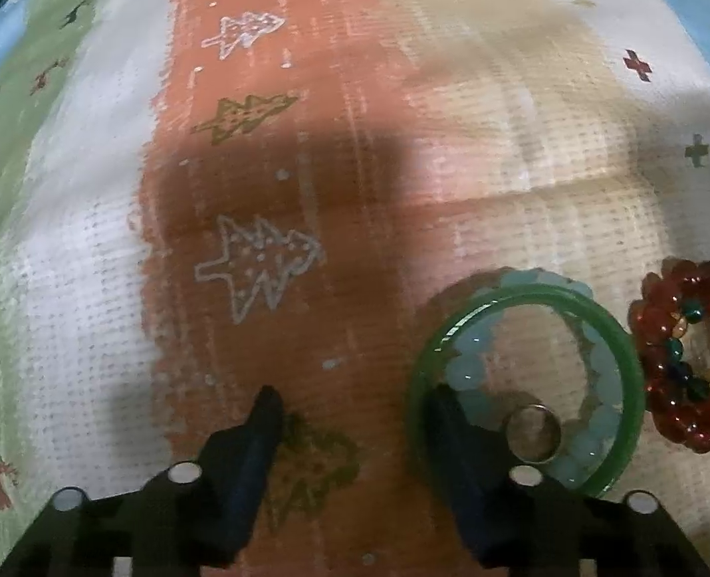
depth of the surface at 255,526	100 millimetres
the surface at 424,298 camera range	123 millimetres
proximity winner the surface at 491,506 vs the surface at 447,240	the surface at 491,506
farthest of the surface at 218,399 and the surface at 254,129	the surface at 254,129
the surface at 562,441 distance from lens	106 millimetres
